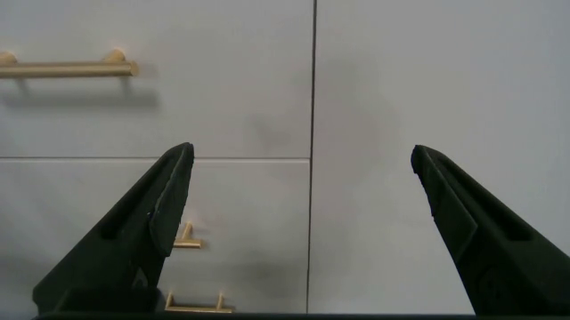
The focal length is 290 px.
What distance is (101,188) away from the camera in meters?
0.33

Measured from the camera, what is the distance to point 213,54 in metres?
0.22

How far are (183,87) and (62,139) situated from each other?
0.14m

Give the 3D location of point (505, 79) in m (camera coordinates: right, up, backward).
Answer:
(0.174, 0.063, -0.230)

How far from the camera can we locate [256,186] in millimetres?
321

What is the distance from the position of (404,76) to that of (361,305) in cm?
49.1

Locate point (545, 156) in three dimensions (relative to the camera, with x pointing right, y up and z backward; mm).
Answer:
(255, 3, -285)

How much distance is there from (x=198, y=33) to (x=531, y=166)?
0.34 meters

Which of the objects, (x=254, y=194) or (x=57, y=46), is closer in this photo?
(x=57, y=46)

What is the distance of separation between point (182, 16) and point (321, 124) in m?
0.14

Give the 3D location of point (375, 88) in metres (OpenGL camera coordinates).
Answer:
(0.074, 0.057, -0.238)

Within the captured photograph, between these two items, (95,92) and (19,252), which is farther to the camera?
(19,252)

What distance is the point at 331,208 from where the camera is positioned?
349mm

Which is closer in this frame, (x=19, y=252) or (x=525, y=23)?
(x=525, y=23)

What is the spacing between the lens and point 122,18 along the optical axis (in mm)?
202

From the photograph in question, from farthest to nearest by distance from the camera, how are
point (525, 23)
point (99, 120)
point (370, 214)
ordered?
1. point (370, 214)
2. point (99, 120)
3. point (525, 23)

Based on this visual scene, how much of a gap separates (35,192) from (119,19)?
0.26m

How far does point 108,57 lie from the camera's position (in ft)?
0.71

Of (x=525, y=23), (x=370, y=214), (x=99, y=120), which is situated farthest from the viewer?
(x=370, y=214)

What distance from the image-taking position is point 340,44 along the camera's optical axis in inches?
8.44

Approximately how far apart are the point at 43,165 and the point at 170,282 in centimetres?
29.6

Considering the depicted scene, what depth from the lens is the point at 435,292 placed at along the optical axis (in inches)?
20.12

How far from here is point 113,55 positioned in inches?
8.52
